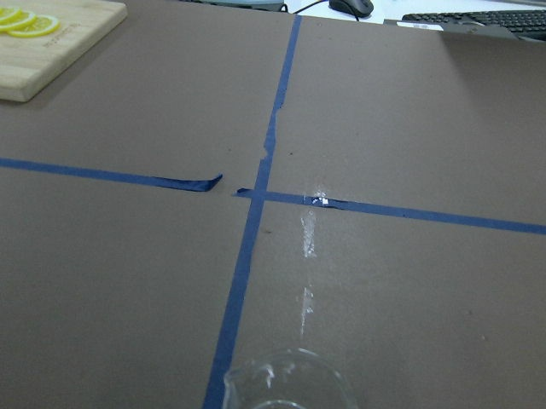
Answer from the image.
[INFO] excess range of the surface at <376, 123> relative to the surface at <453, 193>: 6.7 centimeters
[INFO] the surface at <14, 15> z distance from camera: 45.1 centimeters
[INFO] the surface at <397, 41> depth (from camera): 54.6 centimeters
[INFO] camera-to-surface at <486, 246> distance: 28.8 centimeters
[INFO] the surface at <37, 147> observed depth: 33.2 centimeters
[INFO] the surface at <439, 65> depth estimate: 50.2 centimeters
